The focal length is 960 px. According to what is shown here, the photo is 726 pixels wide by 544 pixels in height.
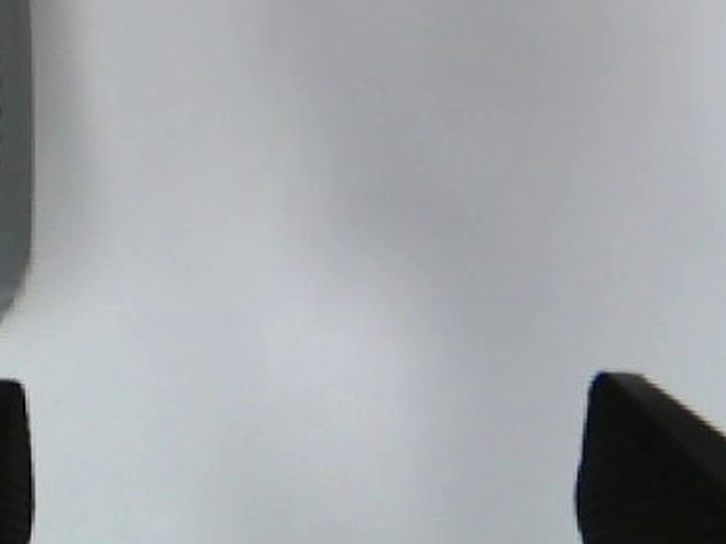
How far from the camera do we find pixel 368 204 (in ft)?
1.244

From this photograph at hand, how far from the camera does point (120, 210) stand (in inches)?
15.12

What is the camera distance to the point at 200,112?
37.8 cm

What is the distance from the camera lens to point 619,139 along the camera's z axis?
0.372 metres

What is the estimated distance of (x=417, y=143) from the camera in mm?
376

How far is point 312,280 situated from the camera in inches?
15.10

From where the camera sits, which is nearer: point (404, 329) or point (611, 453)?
point (611, 453)

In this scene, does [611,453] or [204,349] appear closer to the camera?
[611,453]

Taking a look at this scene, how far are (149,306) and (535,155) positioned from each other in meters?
0.164

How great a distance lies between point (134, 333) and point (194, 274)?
1.37 inches

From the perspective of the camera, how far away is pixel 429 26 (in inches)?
14.58

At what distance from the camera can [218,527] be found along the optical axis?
1.300 feet

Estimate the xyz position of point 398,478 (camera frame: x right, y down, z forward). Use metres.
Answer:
(0.013, 0.081, 0.391)

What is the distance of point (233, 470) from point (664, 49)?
234mm

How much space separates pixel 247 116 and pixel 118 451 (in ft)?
0.477

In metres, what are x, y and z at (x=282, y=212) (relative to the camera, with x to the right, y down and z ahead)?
(-0.032, -0.024, 0.381)

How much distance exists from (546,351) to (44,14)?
240 millimetres

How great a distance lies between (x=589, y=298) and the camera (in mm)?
379

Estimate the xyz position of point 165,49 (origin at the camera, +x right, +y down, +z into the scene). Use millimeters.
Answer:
(-79, -89, 376)

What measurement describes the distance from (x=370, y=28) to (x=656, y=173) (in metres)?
0.122

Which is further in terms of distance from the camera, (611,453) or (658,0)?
(658,0)
